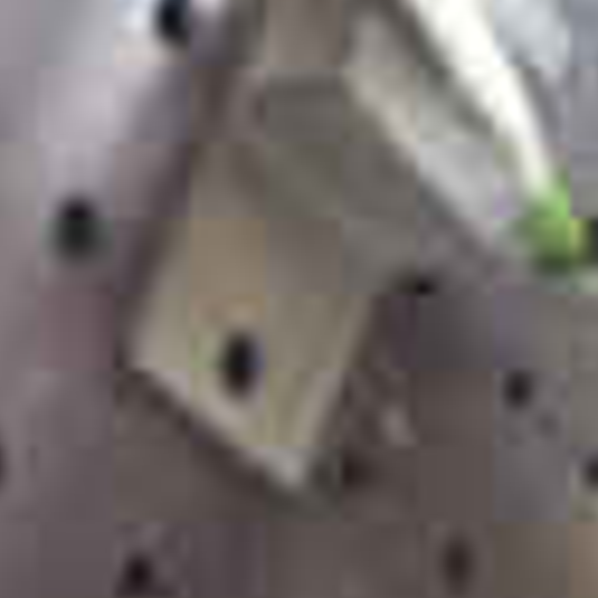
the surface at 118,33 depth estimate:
4.9 inches
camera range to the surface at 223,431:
5.2 inches
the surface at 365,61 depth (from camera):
4.4 inches
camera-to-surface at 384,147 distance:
4.6 inches
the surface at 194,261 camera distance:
5.1 inches
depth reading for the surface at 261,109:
5.0 inches
